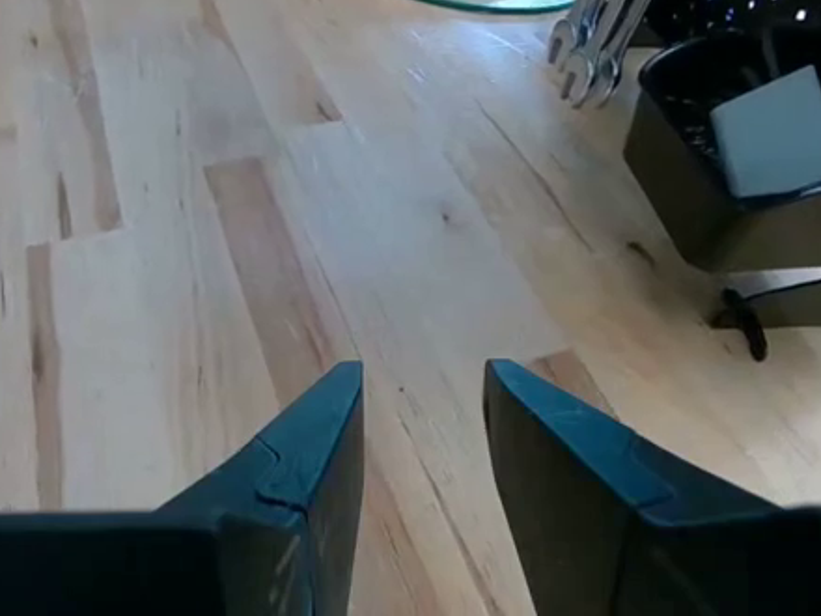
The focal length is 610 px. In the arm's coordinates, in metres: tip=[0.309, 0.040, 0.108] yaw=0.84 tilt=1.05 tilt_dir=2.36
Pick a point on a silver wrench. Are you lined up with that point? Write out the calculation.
Silver wrench: at (573, 28)
Where the gripper would land if lowered straight down: (372, 568)
Gap right in the picture ≈ 0.104 m
Gap up in the picture ≈ 0.254 m
Picture right, in the arm's axes = (cos(yaw), sin(yaw)) = (cos(0.84), sin(0.84)) = (0.667, 0.745)
Picture up, in the arm's axes = (-sin(yaw), cos(yaw)) = (-0.745, 0.667)
Move = gap right × picture right + gap up × picture up = 0.104 × (0.667, 0.745) + 0.254 × (-0.745, 0.667) = (-0.120, 0.247) m
New position = tip + move = (0.309, 0.040) + (-0.120, 0.247) = (0.189, 0.287) m
Distance to move = √((-0.120)² + 0.247²) = 0.275 m
Lined up (within 0.02 m)? 0.275 ≥ 0.02, so no
